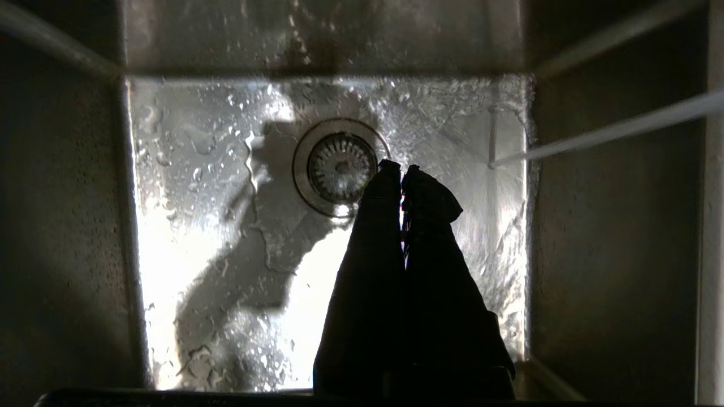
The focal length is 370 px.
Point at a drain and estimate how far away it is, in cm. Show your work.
Pixel: (340, 153)
Edges: (310, 205), (360, 122)
Span in pixels = √((360 - 310)² + (205 - 122)²) = 97 px
Real span ≈ 11.5 cm
Depth = focal length · real span / span in pixels = 370 · 11.5 / 97 = 43.9 cm
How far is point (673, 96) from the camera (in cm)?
29.3
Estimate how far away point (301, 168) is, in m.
0.44
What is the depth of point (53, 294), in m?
0.31
